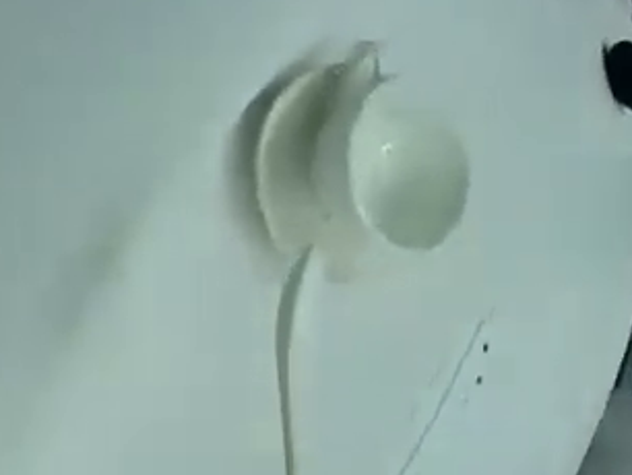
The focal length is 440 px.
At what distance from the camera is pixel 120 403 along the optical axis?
21.5 cm

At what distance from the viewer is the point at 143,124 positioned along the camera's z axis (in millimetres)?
221

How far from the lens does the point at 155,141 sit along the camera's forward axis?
22.6 cm

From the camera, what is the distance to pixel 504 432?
0.462 metres

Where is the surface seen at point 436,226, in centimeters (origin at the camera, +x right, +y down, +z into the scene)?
(7.2, -0.8, 25.5)

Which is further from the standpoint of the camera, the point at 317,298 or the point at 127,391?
the point at 317,298

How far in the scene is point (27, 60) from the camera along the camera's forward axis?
0.181 metres

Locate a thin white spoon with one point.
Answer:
(283, 358)

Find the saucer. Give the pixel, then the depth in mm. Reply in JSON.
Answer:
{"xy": [288, 193], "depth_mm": 252}

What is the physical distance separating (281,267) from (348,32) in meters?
0.181

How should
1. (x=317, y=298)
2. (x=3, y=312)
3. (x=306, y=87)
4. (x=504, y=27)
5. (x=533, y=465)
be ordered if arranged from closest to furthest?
(x=3, y=312) → (x=306, y=87) → (x=317, y=298) → (x=504, y=27) → (x=533, y=465)

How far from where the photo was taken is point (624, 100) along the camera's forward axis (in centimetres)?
65.6

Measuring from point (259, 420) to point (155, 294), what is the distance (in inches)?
4.36

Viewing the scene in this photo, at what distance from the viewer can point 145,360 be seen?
0.224 meters

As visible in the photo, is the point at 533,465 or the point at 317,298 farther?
the point at 533,465

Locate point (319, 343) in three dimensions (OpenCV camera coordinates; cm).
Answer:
(0.2, 7.3, 29.3)

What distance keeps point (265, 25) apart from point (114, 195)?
14.5cm

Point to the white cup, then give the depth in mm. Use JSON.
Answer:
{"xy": [405, 180], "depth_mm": 273}

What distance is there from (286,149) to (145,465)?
20.7cm

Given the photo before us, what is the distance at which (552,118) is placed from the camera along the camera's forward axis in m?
0.488
